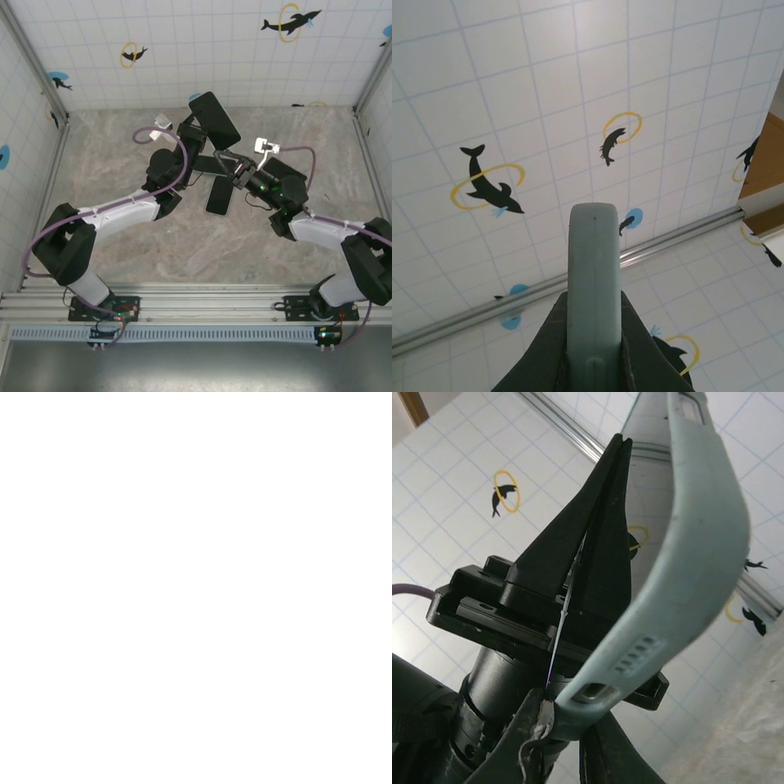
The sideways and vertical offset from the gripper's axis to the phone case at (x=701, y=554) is 2 centimetres to the right and 6 centimetres up.
